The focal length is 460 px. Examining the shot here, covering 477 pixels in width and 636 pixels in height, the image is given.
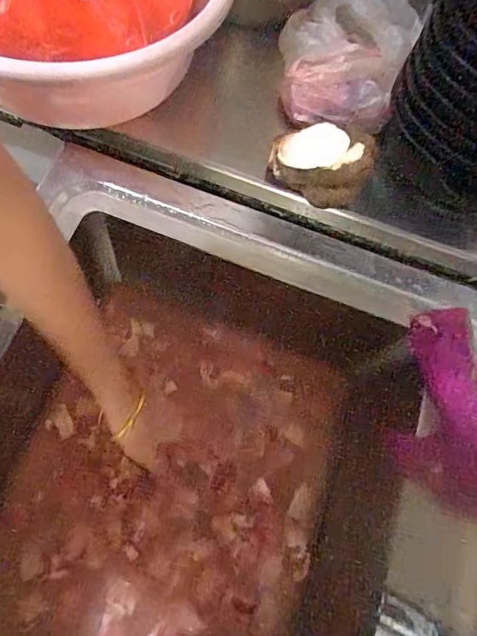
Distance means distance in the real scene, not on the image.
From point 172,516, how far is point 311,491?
188 millimetres

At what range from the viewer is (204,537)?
0.62 meters

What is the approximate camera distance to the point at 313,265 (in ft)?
1.75

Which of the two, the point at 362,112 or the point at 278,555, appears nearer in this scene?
the point at 362,112

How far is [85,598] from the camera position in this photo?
1.914 feet

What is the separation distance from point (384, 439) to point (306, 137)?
368 millimetres

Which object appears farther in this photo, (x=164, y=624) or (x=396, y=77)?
(x=164, y=624)

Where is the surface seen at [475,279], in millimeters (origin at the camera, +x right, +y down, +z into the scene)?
(257, -44, 531)

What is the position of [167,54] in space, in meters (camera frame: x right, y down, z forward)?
(-0.084, -0.310, 0.509)

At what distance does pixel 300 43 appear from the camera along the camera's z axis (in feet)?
1.77

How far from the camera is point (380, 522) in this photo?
588 mm

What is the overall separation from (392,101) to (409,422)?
1.183 feet

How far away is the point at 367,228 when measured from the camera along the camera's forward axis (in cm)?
52.4

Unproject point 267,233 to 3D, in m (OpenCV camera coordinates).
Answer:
(0.032, -0.100, 0.538)

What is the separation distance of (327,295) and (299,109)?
219mm

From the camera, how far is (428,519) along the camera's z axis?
56.5cm

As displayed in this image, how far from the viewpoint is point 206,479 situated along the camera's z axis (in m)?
0.64

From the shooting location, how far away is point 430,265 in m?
0.53

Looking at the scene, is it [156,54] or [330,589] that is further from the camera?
[330,589]

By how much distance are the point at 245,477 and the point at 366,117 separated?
0.47 m

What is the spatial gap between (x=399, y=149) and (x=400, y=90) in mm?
59
